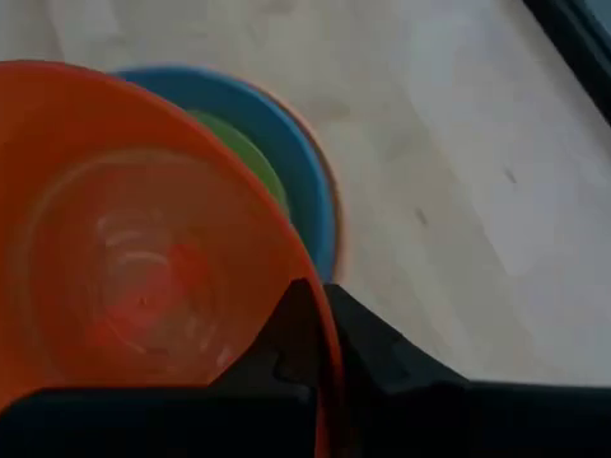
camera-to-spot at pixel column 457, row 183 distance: 29.2 cm
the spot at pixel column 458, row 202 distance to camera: 28.8 cm
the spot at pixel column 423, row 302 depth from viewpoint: 26.5 cm
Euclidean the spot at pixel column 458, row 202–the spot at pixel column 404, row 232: 4.5 cm
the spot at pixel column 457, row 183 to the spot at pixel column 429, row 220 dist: 3.5 cm
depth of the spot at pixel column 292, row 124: 19.7 cm
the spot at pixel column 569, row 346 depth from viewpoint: 26.8 cm
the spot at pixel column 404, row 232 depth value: 27.7 cm
